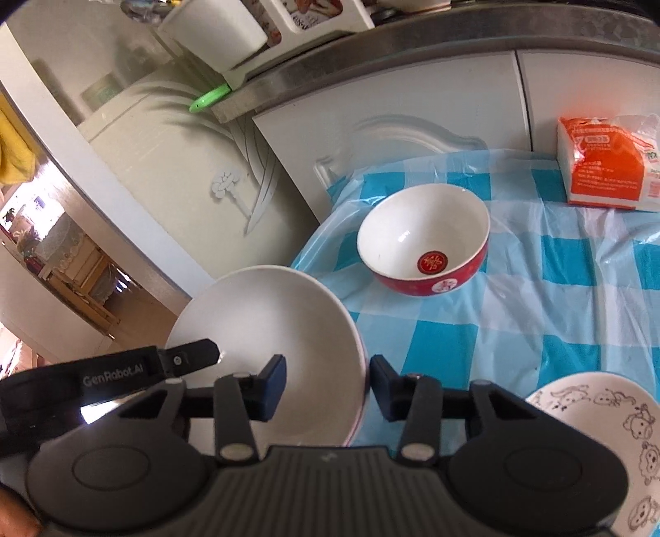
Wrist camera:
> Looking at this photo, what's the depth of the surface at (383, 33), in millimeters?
244 mm
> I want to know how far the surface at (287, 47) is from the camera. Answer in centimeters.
30.7 cm
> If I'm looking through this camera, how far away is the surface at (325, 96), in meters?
0.365 m
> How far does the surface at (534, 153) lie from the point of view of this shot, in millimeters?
294 mm
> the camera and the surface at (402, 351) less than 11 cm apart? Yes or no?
no
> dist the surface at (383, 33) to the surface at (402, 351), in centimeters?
32.9 cm
